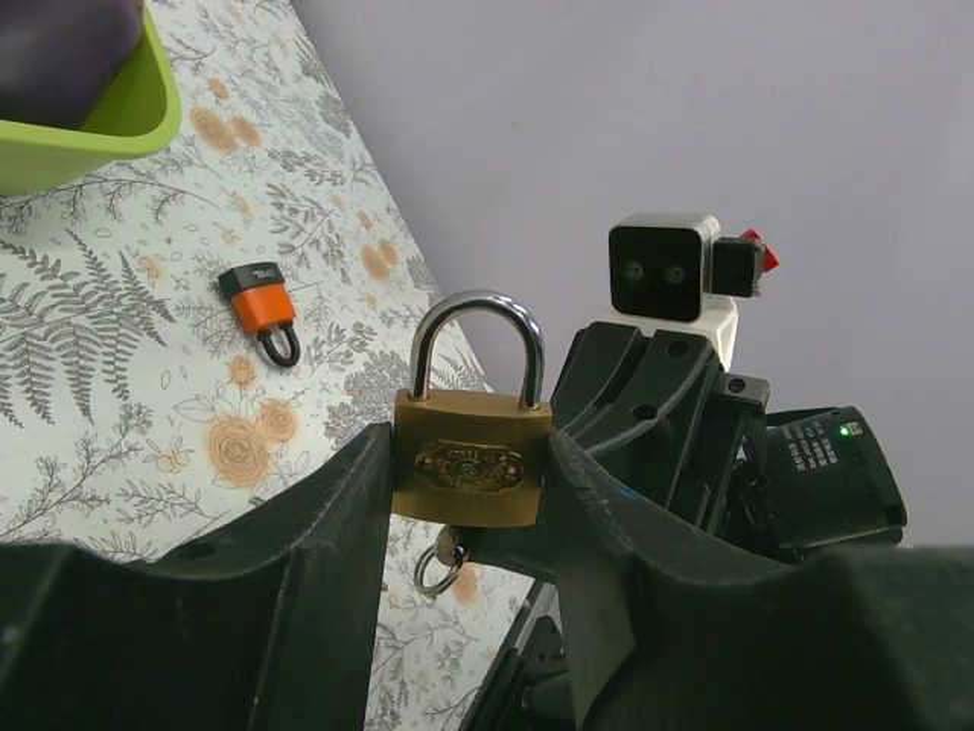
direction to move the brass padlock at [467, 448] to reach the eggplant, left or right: left
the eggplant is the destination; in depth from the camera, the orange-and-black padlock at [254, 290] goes closer
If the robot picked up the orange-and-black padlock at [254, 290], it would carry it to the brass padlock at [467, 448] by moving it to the right in the frame.
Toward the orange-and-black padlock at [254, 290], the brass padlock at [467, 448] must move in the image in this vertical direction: up.
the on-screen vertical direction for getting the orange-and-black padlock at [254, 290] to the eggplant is up
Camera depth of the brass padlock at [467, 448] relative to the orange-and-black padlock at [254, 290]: closer.
